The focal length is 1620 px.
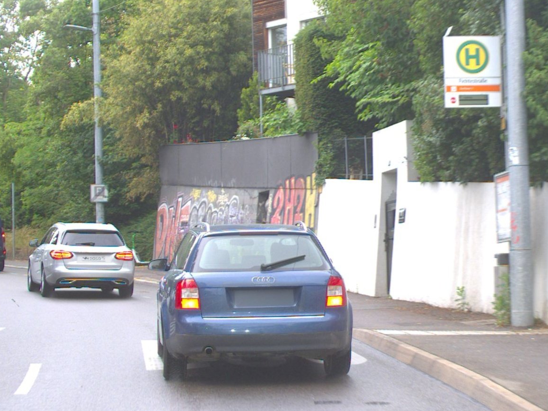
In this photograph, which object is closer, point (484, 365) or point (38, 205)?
point (484, 365)

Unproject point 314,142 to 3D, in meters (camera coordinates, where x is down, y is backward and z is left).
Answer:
(-1.37, -35.69, -0.89)

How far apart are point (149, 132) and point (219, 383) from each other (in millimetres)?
35825

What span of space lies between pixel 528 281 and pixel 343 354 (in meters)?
6.58

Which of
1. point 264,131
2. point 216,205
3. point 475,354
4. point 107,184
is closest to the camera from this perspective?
point 475,354

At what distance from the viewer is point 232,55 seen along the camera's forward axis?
48701 mm

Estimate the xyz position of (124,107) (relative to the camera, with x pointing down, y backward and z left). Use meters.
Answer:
(-3.05, -50.85, 4.65)

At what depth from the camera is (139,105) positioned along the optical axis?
49.7 meters

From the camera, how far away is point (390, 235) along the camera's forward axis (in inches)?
1162

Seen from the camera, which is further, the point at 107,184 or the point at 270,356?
the point at 107,184

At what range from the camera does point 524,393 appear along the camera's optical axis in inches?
481

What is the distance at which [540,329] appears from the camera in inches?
780

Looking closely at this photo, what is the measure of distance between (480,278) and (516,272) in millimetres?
3370

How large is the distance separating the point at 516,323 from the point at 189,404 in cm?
807

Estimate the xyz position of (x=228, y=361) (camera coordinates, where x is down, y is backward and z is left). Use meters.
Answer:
(1.33, -13.93, 0.39)

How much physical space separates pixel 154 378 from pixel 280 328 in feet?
6.74

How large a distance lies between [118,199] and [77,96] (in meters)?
4.26

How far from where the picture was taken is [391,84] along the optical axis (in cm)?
3011

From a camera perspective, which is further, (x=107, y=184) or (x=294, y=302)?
(x=107, y=184)

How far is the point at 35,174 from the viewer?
6742 centimetres

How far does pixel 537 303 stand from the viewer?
780 inches

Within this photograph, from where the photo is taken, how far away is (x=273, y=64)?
4605 centimetres

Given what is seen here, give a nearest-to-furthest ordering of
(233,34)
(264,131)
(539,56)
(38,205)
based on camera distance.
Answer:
(539,56), (264,131), (233,34), (38,205)
